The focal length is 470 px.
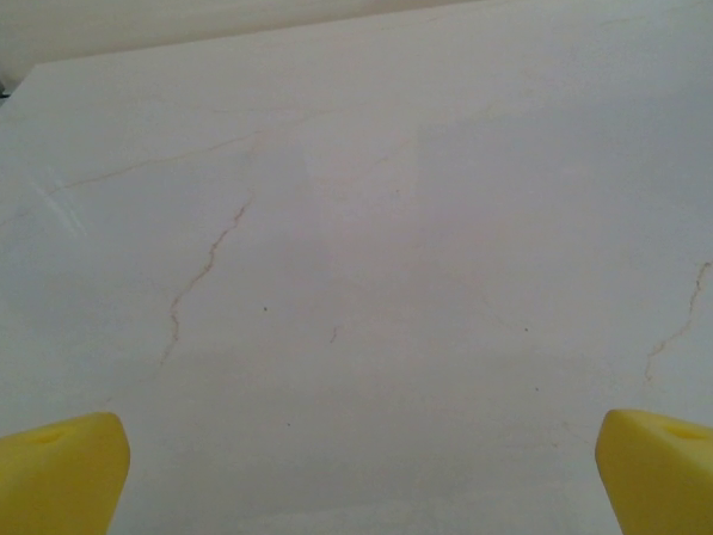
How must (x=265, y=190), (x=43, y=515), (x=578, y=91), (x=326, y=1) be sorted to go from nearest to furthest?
(x=43, y=515), (x=265, y=190), (x=578, y=91), (x=326, y=1)

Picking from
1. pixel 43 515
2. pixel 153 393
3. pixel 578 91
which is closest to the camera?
pixel 43 515

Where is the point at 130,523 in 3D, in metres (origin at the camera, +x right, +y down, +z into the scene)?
(-0.072, 0.081, 0.148)

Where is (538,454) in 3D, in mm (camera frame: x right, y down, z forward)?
(57, 59, 149)

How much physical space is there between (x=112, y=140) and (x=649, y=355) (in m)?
0.32

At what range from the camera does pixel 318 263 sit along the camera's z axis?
212mm

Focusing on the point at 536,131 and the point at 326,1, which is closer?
the point at 536,131

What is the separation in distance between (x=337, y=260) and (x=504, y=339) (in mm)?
79

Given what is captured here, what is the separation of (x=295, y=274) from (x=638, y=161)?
0.18m

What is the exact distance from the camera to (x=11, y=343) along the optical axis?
20.1cm

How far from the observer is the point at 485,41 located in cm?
33.4

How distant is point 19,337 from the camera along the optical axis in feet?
0.67

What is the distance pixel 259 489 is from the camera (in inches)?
5.95

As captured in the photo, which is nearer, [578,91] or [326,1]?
[578,91]

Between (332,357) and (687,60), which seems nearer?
(332,357)

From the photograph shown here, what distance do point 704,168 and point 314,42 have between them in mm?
276

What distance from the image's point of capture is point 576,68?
0.30 m

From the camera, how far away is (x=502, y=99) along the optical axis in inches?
11.13

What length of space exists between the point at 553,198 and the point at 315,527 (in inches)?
6.85

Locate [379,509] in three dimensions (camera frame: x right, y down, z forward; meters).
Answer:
(0.007, 0.074, 0.144)

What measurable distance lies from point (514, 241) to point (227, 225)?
0.14 meters

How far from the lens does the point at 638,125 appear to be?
252 mm

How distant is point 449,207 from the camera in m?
0.23
